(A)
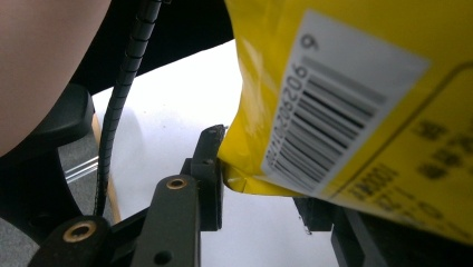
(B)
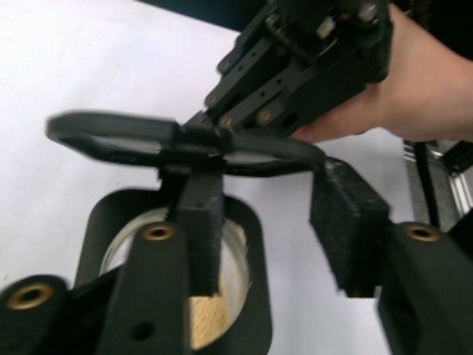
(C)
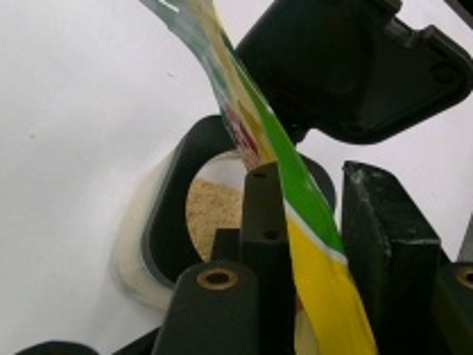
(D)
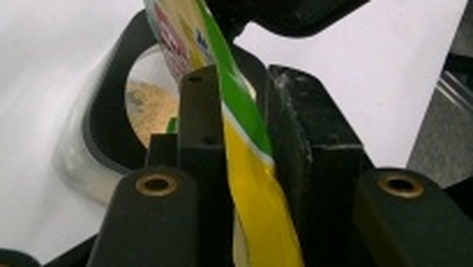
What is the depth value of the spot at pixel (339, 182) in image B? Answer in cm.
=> Maybe 8.9cm.
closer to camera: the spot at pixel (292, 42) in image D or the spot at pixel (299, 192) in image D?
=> the spot at pixel (299, 192) in image D
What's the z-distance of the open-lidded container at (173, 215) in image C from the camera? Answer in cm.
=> Around 19.0cm.
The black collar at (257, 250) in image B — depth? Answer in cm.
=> Estimated at 13.8cm.
